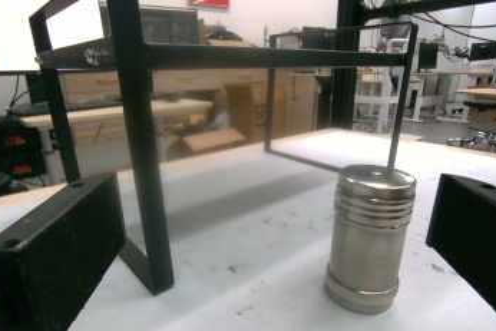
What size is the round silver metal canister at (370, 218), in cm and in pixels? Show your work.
Real size ~ 8.4 cm
Opposite edges: (354, 310), (380, 166)
Size in pixels = sqrt((380 - 354)**2 + (310 - 166)**2) = 146 px
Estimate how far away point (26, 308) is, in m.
0.06
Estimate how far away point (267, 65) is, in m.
0.21
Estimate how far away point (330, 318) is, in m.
0.18
